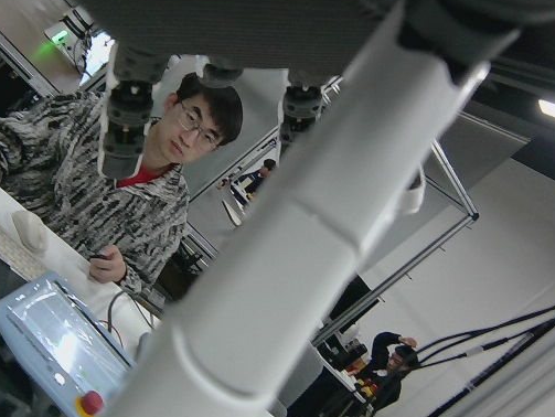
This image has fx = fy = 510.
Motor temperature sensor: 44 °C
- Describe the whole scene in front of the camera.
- The view is tilted and shows an indoor workspace with a large white tube-like part crossing the foreground. On the left, someone with glasses and a black-and-white patterned jacket sits at a white table near a light blue device with a screen. More people, metal framing and dark cables can be seen in the background.
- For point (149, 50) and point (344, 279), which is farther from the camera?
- point (149, 50)
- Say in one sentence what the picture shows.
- A tilted view of an indoor workspace shows a person in glasses sitting at a table behind white and black robot parts, with other people further back.
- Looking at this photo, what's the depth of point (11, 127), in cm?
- approximately 124.5cm
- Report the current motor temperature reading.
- The motor temperature is 44 °C.
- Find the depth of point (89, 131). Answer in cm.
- approximately 130.5cm
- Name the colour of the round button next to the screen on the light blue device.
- Red
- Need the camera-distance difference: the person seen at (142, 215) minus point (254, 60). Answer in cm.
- approximately 129.2cm
